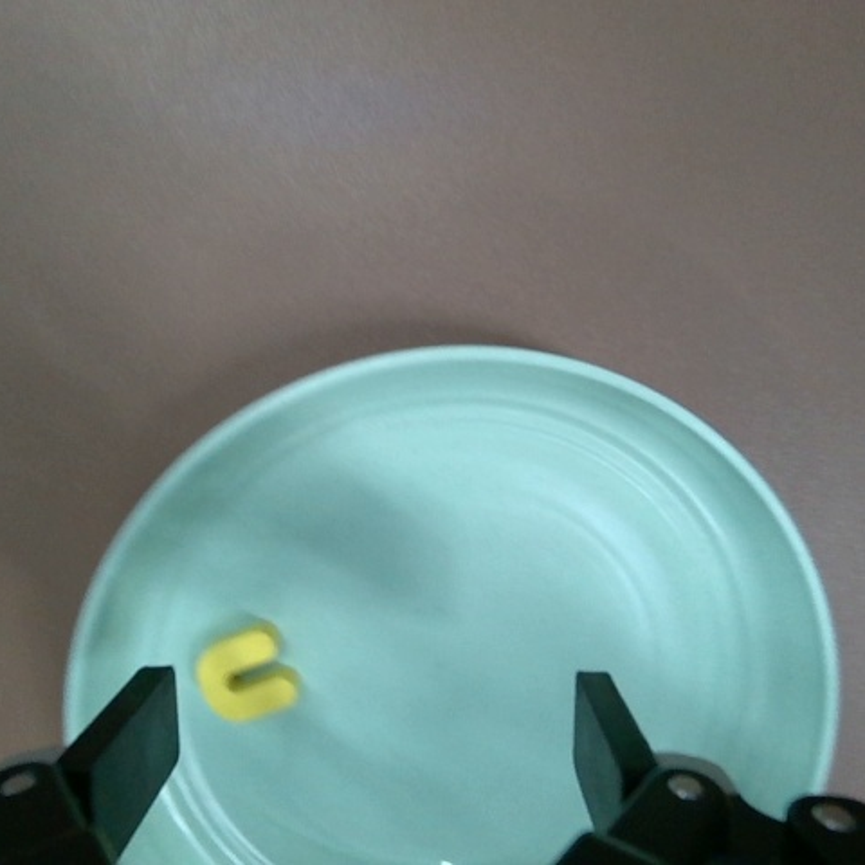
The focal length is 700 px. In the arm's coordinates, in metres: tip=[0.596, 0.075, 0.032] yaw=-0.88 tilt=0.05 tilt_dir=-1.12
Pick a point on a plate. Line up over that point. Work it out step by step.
Plate: at (568, 487)
Going straight down, the gripper lands at: (382, 633)
Gap right in the picture ~ 0.052 m
Gap up in the picture ~ 0.041 m
Picture right, in the arm's axes = (cos(yaw), sin(yaw)) = (cos(-0.88), sin(-0.88)) = (0.637, -0.771)
Picture up, in the arm's axes = (-sin(yaw), cos(yaw)) = (0.771, 0.637)
Move = gap right * picture right + gap up * picture up = 0.052 * (0.637, -0.771) + 0.041 * (0.771, 0.637) = (0.065, -0.014) m
Goal = tip + move = (0.596, 0.075) + (0.065, -0.014) = (0.661, 0.061) m
Length of the move = sqrt(0.065**2 + (-0.014)**2) = 0.066 m
Already lined up (within 0.02 m)? 0.066 >= 0.02, so no
